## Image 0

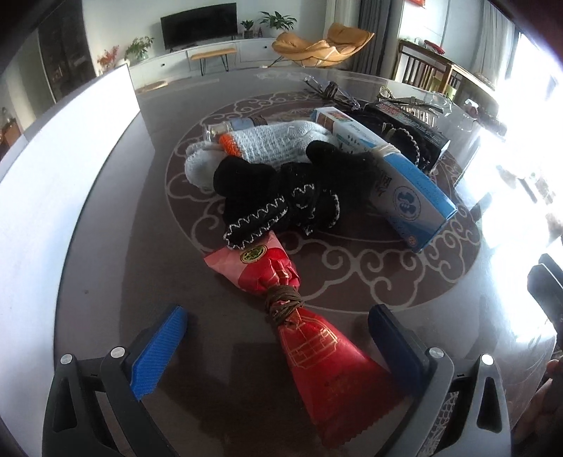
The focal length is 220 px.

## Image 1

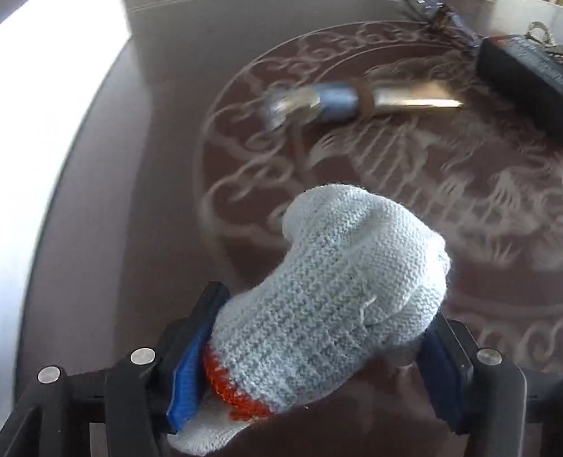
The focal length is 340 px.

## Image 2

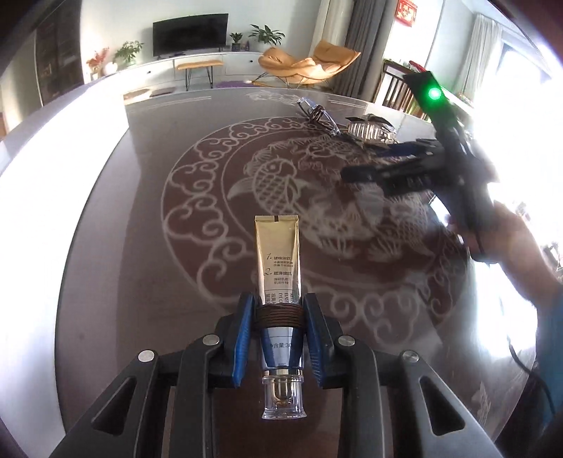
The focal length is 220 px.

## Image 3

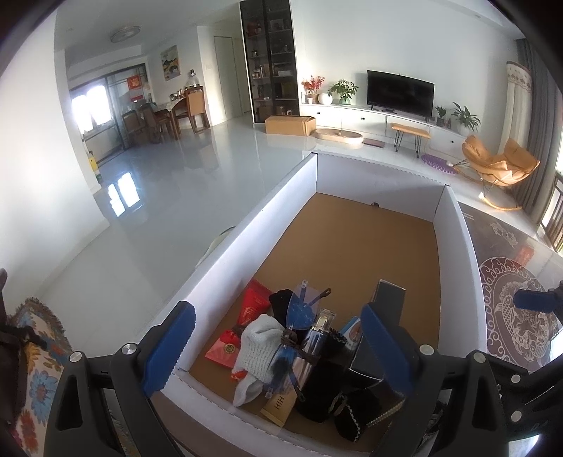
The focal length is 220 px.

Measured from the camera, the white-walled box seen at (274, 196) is 0.343 meters away.
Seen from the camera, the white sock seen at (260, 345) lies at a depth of 0.171 meters.
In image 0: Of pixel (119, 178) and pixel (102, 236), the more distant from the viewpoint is pixel (119, 178).
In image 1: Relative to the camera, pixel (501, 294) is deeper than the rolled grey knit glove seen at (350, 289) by 0.049 meters.
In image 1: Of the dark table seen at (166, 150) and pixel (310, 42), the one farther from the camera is pixel (310, 42).
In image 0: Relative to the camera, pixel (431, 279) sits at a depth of 0.130 meters.
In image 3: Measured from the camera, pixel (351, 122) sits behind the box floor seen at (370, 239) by 2.096 meters.
